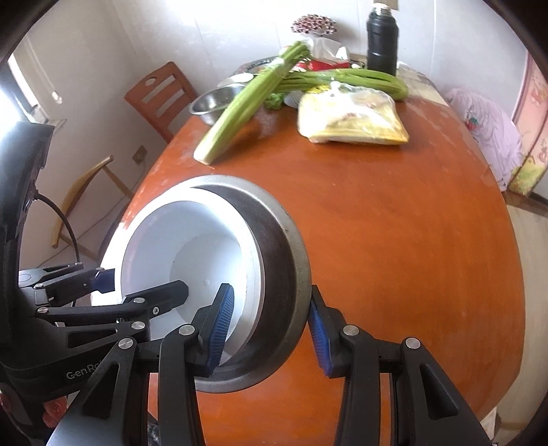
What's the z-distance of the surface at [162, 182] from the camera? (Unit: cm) 41.6 cm
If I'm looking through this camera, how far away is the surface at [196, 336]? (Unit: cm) 7.3 cm
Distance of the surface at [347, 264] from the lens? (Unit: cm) 25.9 cm
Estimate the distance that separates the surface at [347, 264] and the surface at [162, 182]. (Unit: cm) 40.2 cm
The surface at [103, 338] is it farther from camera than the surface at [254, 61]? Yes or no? no
